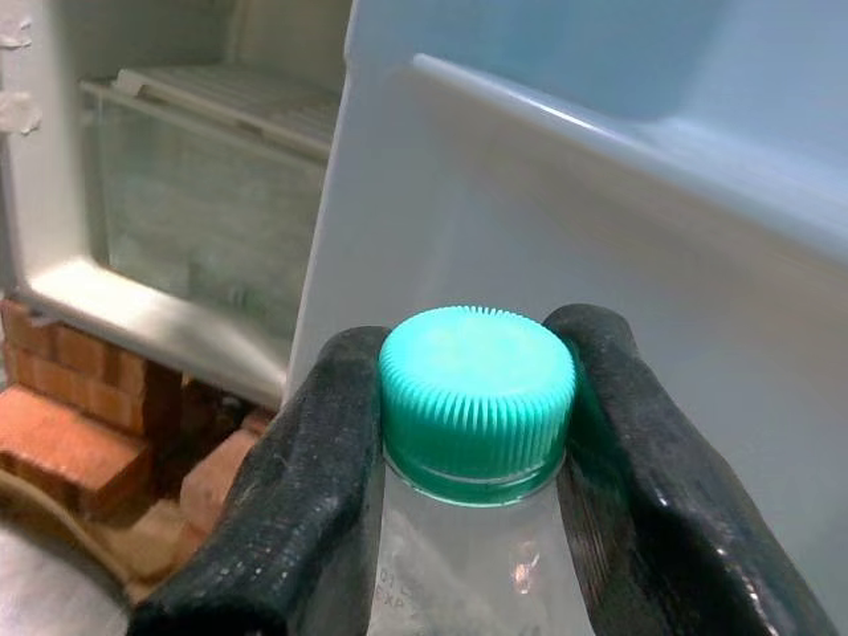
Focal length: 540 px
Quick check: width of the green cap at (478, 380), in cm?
2.6cm

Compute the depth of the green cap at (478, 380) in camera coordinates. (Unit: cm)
7.4cm

